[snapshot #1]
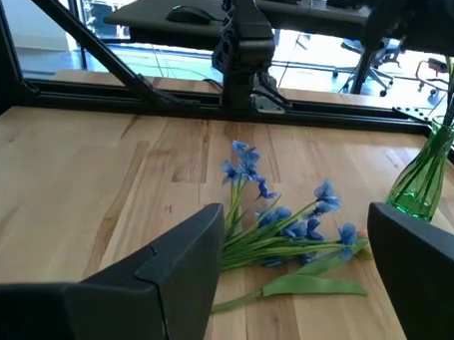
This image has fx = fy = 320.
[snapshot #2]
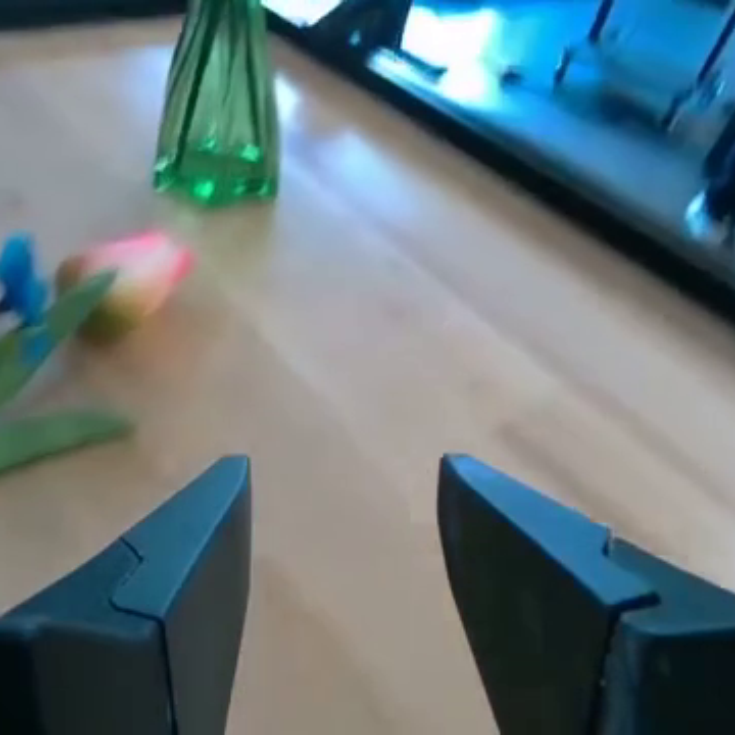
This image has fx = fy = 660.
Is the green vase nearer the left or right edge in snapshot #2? Left.
